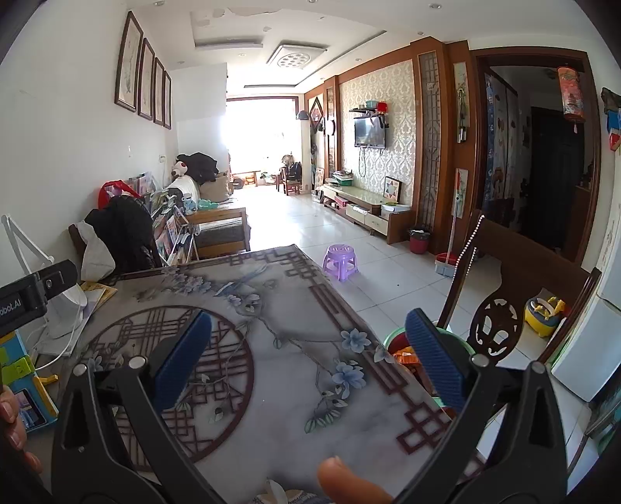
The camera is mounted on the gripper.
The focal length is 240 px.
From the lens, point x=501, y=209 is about 2.081 meters away.
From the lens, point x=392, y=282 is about 1.923 meters away.
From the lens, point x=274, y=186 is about 5.374 meters away.
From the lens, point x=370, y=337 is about 0.435 meters away.
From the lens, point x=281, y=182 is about 5.208 meters away.
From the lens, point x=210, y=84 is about 2.702 meters away.
